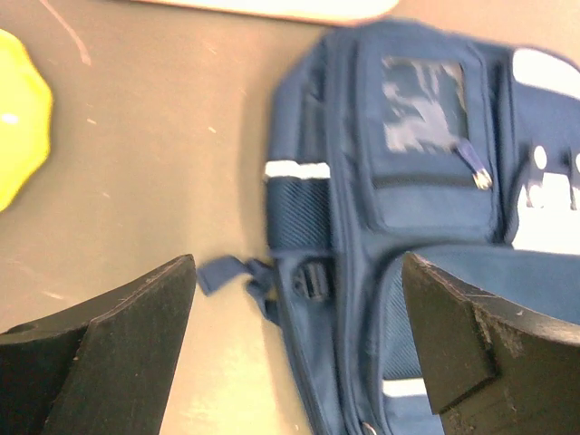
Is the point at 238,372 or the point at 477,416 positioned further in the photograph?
the point at 238,372

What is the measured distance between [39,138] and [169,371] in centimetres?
25.7

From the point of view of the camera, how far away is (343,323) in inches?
10.55

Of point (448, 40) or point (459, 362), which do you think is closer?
point (459, 362)

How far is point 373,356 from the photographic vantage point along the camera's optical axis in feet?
0.828

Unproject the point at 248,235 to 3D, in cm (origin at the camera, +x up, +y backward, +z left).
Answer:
(-1.6, -33.3, 4.3)

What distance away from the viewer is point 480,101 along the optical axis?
29.3 cm

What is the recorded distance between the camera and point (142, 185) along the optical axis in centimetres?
31.6

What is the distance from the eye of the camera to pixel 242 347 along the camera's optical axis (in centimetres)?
31.5

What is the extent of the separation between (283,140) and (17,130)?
0.688 feet

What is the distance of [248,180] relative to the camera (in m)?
0.342

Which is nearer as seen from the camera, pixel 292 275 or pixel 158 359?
pixel 158 359

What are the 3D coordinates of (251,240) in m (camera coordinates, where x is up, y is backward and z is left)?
(-0.021, -0.333, 0.041)

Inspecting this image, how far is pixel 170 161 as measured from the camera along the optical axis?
326 mm

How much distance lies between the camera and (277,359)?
321mm

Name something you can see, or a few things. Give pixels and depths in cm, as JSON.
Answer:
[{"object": "plate", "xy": [18, 118], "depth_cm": 27.7}, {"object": "bag", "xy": [426, 227], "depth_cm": 26.3}]

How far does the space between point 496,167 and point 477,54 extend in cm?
9.9

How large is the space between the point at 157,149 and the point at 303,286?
182 millimetres
